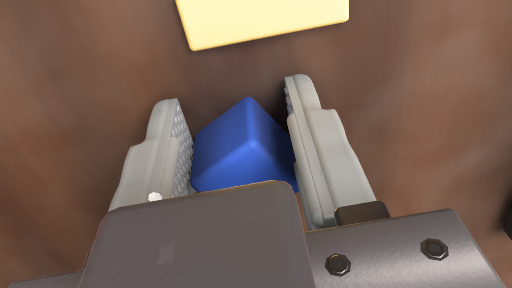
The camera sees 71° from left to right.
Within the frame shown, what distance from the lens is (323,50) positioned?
14.2 centimetres

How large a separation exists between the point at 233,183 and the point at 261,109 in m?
0.04

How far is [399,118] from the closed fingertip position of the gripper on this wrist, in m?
0.07

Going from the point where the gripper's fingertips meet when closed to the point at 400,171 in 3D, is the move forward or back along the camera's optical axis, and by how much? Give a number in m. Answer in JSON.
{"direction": "forward", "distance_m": 0.028}

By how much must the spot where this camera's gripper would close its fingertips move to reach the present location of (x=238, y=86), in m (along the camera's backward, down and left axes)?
(0.008, -0.011, -0.001)

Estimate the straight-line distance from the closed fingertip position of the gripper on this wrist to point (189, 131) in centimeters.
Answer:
2.3

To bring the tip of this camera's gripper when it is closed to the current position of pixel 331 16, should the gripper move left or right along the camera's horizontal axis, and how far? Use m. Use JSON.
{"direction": "right", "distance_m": 0.035}

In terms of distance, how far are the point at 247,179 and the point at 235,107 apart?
0.03 meters

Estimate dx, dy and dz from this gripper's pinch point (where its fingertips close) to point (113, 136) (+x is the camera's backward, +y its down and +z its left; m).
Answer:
(-0.003, 0.010, 0.055)

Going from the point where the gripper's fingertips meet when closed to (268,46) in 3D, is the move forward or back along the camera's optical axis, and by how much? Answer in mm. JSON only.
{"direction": "back", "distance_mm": 18}

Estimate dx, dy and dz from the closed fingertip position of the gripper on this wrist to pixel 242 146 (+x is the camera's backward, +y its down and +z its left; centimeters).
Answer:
(3.0, 1.4, -0.3)

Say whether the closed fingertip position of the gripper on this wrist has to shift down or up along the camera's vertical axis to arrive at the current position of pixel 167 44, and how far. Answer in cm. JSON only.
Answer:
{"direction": "up", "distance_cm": 2.5}

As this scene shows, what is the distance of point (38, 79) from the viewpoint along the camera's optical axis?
0.14 metres

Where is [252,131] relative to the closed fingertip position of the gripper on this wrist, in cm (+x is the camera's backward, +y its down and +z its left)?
(2.7, 0.8, -0.7)

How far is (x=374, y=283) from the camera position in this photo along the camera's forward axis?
0.06 meters

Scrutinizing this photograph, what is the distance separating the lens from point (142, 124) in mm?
158

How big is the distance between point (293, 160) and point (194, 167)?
0.132 feet

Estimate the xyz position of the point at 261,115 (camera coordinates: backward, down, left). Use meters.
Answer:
(-0.147, -0.012, -0.002)

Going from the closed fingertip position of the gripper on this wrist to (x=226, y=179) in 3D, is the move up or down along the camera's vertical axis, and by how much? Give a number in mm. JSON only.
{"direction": "down", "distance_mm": 26}

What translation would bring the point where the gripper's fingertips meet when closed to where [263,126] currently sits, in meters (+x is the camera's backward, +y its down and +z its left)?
(0.017, 0.006, -0.011)
